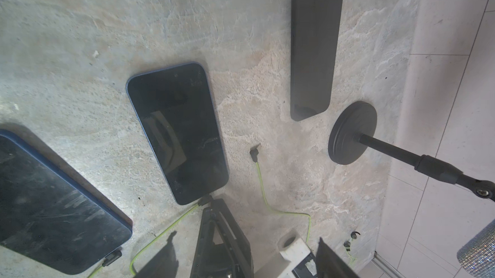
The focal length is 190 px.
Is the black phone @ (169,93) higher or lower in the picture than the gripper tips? higher
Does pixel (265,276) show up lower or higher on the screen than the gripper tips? lower
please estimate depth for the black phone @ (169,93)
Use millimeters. 176
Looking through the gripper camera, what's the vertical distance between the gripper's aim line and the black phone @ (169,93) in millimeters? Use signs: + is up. +45
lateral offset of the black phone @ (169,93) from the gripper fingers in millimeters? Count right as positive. -74
